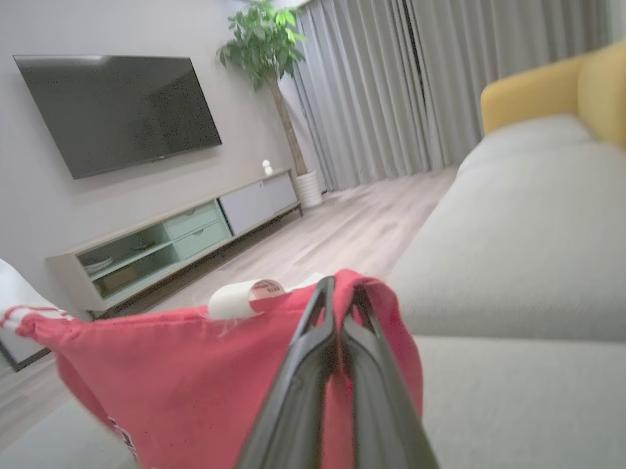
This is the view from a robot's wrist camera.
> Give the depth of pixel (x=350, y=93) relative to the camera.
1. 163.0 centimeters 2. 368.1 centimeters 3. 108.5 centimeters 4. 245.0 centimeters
2
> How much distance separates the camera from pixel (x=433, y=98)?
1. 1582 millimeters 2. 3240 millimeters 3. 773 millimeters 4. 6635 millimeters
2
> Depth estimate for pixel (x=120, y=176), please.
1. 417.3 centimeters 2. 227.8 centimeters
2
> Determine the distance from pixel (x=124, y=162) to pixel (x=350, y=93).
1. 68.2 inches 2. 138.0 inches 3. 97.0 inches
3
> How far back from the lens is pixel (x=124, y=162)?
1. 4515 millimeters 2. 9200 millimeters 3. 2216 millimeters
3
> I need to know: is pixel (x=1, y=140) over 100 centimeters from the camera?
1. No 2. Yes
2
